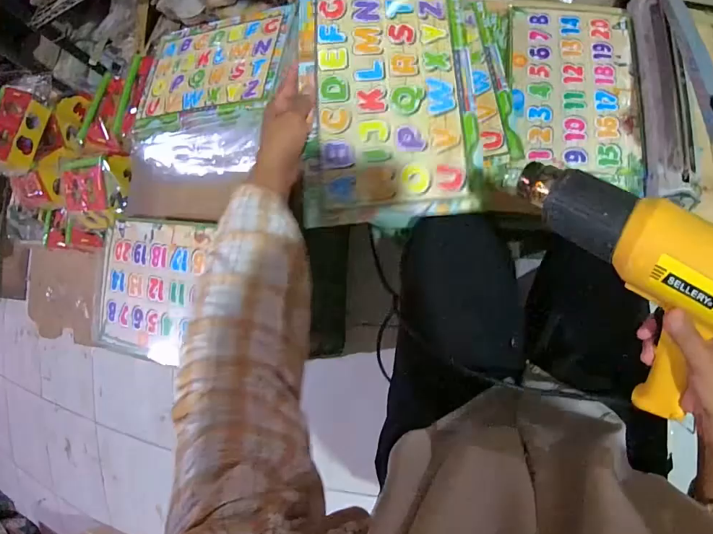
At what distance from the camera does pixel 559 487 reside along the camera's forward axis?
11.73 inches

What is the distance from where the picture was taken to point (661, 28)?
480 millimetres

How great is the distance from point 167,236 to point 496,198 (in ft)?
1.637

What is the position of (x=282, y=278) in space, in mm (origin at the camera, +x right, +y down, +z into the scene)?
(-72, 11, 424)

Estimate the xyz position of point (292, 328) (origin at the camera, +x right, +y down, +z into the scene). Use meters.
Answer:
(-0.063, 0.059, 0.428)

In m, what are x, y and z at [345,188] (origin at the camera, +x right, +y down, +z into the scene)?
(-0.014, -0.086, 0.486)

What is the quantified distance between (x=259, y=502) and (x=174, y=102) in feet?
2.257

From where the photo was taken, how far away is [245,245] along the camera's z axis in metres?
0.403

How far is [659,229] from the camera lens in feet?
0.815

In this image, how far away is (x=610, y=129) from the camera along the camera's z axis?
55.0 centimetres

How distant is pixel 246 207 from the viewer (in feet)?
1.343

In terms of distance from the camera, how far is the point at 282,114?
1.456 feet

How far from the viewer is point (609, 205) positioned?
27.5 centimetres

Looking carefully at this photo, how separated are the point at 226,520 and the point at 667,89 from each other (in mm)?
696

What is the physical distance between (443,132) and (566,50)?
307 millimetres

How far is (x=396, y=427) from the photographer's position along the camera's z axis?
54.3cm
